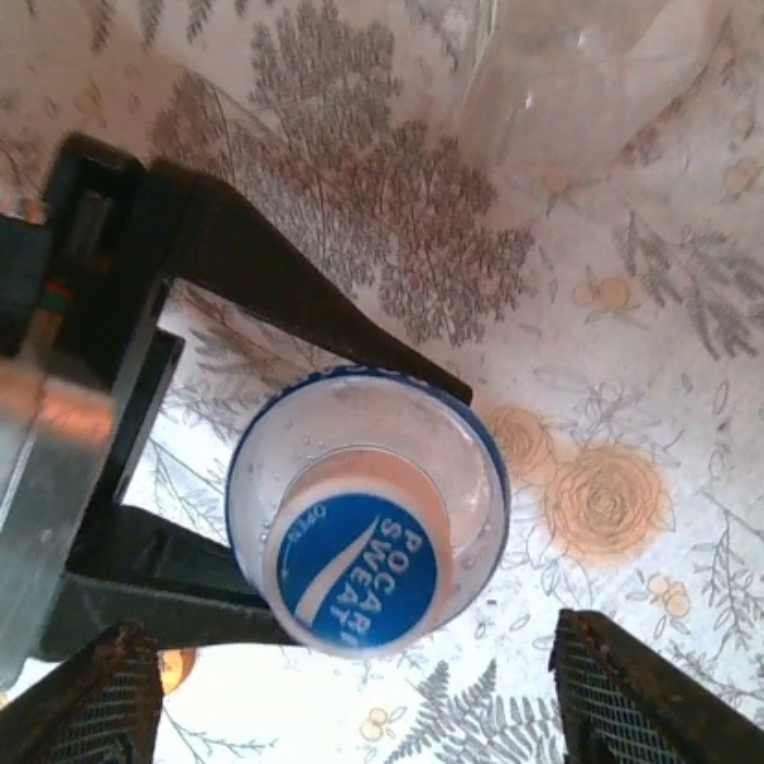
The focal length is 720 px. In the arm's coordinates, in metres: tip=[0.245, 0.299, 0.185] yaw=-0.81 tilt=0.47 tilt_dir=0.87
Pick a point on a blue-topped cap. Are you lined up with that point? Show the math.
Blue-topped cap: at (358, 567)
Where the gripper would land: (361, 624)
Gap right in the image ≈ 0.000 m
Gap up in the image ≈ 0.008 m
Image right, in the arm's axes = (cos(yaw), sin(yaw)) = (cos(-0.81), sin(-0.81)) = (0.689, -0.724)
Image up, in the arm's axes = (-sin(yaw), cos(yaw)) = (0.724, 0.689)
Move = gap right · image right + gap up · image up = 0.000 · (0.689, -0.724) + 0.008 · (0.724, 0.689) = (0.006, 0.006) m
New position = tip + move = (0.245, 0.299) + (0.006, 0.006) = (0.251, 0.305) m
Distance to move = √(0.006² + 0.006²) = 0.008 m
Lined up (within 0.02 m)? 0.008 < 0.02, so yes
